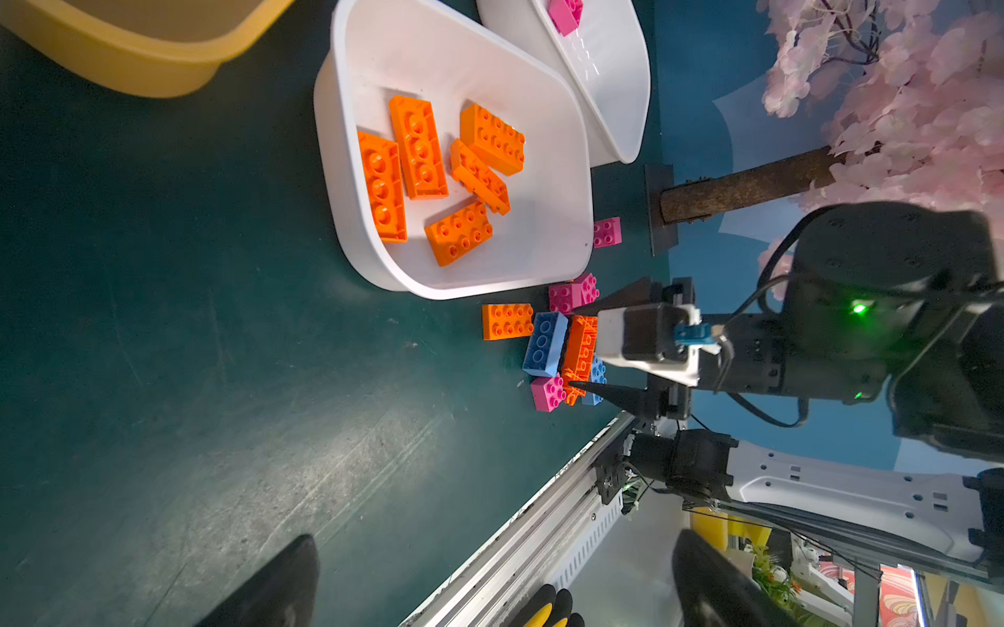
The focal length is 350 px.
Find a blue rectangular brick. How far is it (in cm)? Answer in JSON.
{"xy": [545, 345], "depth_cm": 37.1}
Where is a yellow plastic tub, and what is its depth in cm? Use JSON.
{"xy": [151, 48], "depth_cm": 12.4}
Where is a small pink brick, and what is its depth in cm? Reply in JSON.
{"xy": [608, 227], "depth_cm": 46.4}
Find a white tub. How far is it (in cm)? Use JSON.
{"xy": [601, 57], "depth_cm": 43.7}
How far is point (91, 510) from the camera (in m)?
0.158
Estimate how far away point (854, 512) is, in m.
0.364
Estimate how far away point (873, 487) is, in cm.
36.1
